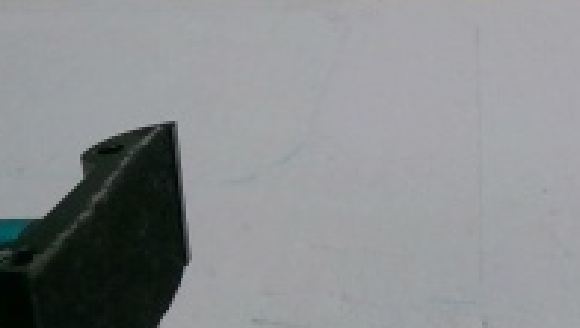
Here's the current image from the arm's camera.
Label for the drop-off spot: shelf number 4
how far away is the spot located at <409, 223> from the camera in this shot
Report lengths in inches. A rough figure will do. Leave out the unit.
9
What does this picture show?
A dark, angular gripper part with a bit of teal beside it juts in from the lower left over a plain, pale surface with faint marks.
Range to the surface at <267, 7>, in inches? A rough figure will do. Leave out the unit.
17
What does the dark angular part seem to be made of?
Black plastic
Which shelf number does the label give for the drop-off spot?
Shelf number 4
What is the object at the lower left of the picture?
Part of a robot gripper
